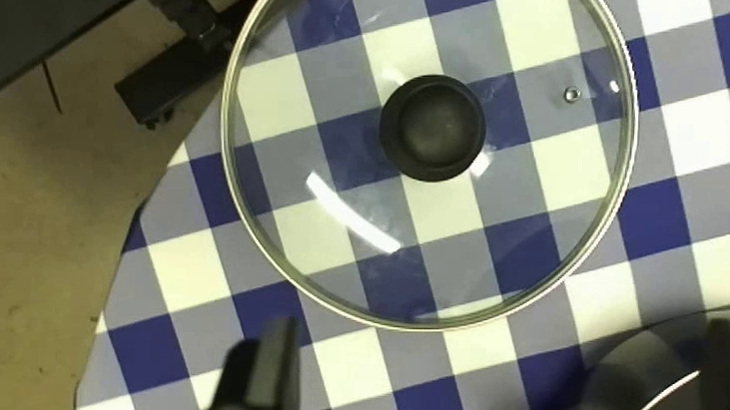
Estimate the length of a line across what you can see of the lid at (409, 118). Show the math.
True size ~ 25.1 cm
Edges: (222, 118), (635, 118)
Size in the image = 635 - 222 = 413 px
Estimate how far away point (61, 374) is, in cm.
128.5
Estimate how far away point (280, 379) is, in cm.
12.8
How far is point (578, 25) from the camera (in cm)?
43.8
